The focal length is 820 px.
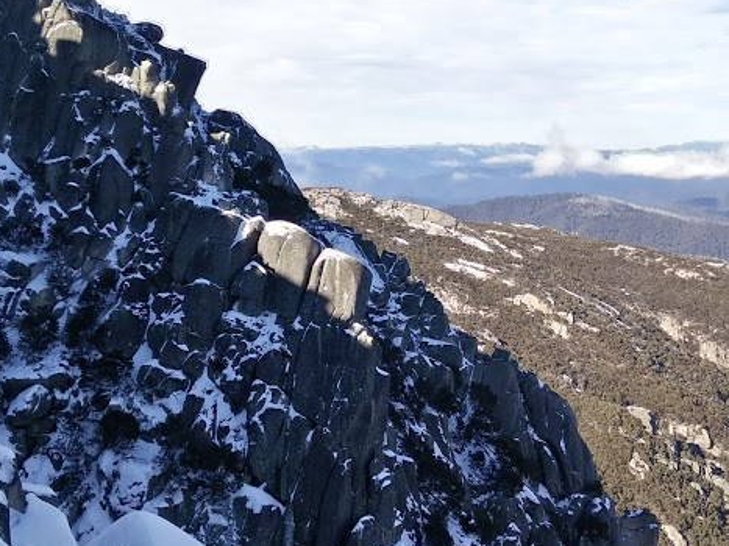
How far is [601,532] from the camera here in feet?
188

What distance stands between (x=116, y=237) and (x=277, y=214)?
56.2 ft

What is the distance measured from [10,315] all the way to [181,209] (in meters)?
11.5

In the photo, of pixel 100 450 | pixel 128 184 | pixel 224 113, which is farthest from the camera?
pixel 224 113

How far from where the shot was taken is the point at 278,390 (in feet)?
151

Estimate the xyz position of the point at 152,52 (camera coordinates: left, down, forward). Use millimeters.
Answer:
(15382, -16043, 59079)

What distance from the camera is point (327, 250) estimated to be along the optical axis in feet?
167

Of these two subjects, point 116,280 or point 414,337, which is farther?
point 414,337

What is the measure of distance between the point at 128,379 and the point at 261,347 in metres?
7.48

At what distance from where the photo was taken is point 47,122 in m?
52.2

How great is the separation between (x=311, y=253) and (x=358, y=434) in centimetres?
1155

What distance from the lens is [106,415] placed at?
1743 inches

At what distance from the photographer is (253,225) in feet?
166

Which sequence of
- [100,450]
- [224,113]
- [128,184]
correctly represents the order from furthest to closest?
[224,113] > [128,184] > [100,450]

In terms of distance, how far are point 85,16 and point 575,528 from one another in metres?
47.9

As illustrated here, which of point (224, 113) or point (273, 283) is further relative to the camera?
point (224, 113)

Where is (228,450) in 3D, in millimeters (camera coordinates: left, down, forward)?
(7234, 9384, 44208)

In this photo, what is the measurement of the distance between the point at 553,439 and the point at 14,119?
145 feet

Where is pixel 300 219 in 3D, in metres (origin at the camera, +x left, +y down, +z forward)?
(5.12, -4.37, 65.49)

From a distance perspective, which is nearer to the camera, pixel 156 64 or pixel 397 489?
pixel 397 489

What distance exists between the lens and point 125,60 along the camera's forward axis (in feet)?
184

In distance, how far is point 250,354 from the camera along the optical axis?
4739cm

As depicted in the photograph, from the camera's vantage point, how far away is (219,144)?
61.3 meters
